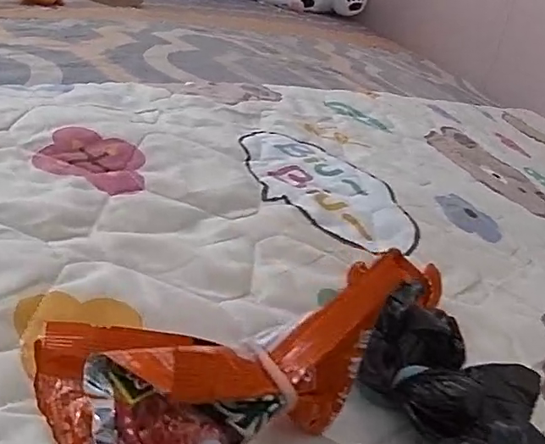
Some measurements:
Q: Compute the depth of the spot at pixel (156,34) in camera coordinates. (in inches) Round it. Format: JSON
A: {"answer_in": 37}
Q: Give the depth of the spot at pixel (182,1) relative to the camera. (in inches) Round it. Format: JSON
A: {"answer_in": 57}
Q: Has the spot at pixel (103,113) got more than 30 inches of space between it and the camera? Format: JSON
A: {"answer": false}
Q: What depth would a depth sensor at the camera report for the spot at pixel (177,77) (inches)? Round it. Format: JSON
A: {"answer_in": 28}
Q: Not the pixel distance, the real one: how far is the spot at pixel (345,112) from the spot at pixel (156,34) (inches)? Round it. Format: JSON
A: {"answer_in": 18}
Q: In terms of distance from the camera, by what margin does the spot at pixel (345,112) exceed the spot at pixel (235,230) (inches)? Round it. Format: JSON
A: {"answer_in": 15}
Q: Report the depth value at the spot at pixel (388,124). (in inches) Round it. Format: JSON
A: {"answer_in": 28}
